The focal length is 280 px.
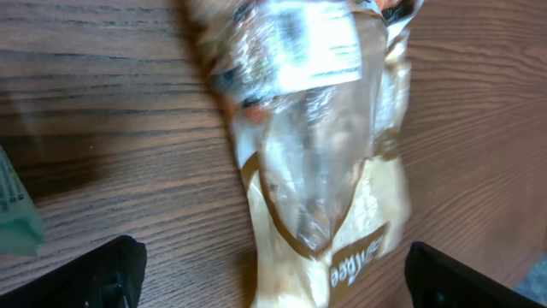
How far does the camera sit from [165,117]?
131mm

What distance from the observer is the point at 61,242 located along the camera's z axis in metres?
0.116

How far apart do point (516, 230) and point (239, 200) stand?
541 mm

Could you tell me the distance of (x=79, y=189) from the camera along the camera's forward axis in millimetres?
117

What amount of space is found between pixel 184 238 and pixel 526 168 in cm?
54.8

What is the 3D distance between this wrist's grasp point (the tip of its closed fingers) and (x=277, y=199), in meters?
0.052

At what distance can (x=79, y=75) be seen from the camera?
111mm

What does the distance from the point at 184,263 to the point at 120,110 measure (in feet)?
0.275

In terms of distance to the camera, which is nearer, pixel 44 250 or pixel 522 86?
pixel 44 250

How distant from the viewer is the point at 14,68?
0.328ft

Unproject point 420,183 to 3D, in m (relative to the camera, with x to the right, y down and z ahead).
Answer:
(0.142, 0.028, 0.269)

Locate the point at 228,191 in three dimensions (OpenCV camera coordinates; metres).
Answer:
(-0.026, 0.020, 0.156)

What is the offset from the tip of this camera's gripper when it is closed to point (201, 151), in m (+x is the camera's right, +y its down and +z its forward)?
(-0.037, -0.036, 0.049)

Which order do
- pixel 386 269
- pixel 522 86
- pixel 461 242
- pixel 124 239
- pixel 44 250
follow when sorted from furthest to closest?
pixel 522 86 > pixel 461 242 > pixel 386 269 > pixel 44 250 > pixel 124 239

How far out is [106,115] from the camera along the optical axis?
118 millimetres

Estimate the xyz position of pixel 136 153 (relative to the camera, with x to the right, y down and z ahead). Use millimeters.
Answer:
(-63, -1, 127)

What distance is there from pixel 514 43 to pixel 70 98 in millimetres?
469

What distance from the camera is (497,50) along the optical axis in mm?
325

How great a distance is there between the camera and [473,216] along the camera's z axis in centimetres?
35.8

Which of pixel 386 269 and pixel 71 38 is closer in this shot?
pixel 71 38

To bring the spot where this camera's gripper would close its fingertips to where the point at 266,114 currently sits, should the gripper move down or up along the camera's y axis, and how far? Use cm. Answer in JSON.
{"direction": "up", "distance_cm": 5.3}

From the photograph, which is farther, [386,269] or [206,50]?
[386,269]

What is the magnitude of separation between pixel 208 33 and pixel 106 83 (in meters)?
0.049

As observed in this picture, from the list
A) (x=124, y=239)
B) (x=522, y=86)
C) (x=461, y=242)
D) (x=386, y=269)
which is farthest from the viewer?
(x=522, y=86)

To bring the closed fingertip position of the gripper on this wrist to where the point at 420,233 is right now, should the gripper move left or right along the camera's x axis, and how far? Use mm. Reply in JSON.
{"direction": "right", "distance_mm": 152}

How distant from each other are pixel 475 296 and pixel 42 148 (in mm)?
150

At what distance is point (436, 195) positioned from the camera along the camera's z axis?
29.2 cm
